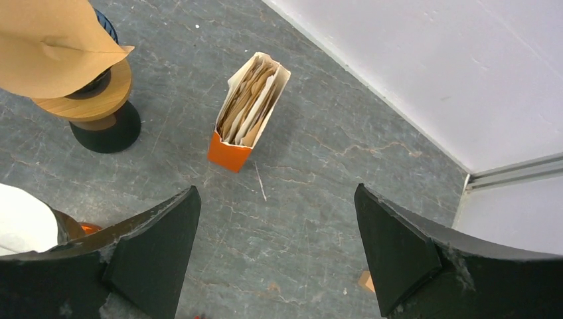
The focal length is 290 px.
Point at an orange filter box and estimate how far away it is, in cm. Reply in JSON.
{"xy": [259, 81], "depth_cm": 38.9}
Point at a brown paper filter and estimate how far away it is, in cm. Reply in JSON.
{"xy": [59, 49], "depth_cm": 28.3}
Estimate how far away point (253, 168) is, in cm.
48.6
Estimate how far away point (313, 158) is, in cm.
52.5
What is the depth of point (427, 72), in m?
0.540
